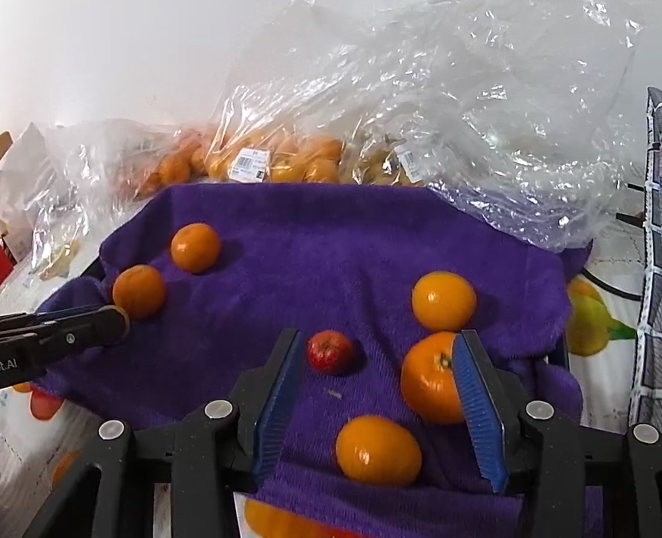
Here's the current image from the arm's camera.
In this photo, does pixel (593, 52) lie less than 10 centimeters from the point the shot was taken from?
no
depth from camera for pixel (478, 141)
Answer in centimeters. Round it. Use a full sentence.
In camera coordinates, pixel (478, 141) has a depth of 25 centimeters.
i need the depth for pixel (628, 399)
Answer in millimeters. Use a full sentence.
Measured from the camera, pixel (628, 399) is 138 millimeters away.
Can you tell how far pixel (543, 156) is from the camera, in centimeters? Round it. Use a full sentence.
The camera sees pixel (543, 156) at a depth of 22 centimeters.
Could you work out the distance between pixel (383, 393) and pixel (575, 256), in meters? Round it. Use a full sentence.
The vector from pixel (383, 393) to pixel (575, 256) has a length of 0.15 meters.
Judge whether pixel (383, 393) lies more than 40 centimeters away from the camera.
no
